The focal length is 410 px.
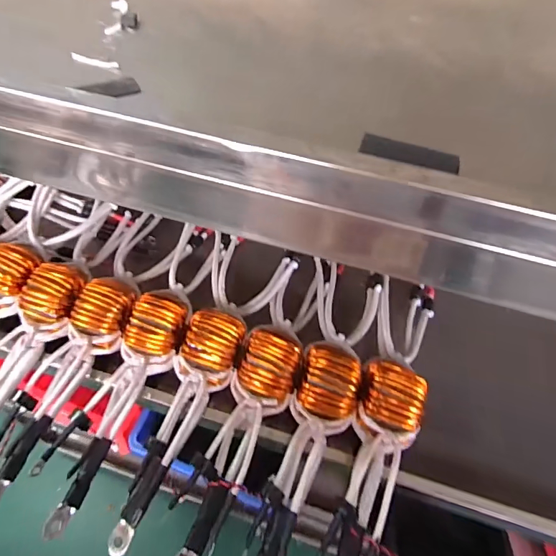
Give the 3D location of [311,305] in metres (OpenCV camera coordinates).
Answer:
(0.043, 0.035, 0.567)

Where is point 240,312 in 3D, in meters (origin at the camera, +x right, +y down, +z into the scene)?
(-0.049, 0.041, 0.524)

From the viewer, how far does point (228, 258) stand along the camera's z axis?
1.889 ft

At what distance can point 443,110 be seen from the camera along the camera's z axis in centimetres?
23.1

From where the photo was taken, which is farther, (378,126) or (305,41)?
(305,41)

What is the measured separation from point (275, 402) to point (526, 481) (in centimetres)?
37.6

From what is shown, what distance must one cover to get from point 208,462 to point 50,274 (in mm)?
286

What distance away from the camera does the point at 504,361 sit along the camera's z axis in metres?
0.72

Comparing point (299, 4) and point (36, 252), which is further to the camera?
point (36, 252)

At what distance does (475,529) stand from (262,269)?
595mm

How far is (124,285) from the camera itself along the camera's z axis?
50.5 centimetres

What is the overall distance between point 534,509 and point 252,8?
2.211 feet

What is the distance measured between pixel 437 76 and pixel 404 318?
37.8 centimetres

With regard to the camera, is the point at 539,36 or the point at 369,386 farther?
the point at 369,386

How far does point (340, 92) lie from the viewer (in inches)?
9.42

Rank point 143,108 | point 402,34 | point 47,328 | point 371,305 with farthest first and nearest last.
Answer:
1. point 371,305
2. point 47,328
3. point 402,34
4. point 143,108

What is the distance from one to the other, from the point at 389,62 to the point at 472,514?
53.3 cm

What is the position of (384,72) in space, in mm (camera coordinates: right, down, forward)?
(67, -132, 254)

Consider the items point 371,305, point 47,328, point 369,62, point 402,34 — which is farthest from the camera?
point 371,305

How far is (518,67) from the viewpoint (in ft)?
0.88

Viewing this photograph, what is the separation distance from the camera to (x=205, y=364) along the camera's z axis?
1.556 feet

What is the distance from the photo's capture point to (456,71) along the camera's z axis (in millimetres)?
262

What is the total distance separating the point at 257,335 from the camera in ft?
1.63
